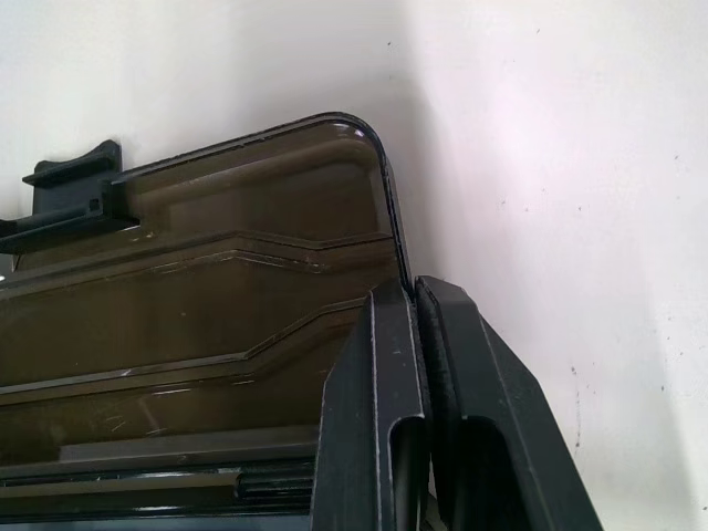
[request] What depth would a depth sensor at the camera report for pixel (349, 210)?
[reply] 0.107 m.
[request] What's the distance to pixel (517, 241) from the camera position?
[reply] 0.107 m.
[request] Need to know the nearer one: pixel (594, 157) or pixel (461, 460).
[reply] Pixel (461, 460).
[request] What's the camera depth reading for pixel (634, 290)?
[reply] 0.101 m.
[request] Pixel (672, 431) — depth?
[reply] 0.096 m.
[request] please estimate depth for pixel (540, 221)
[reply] 0.107 m.
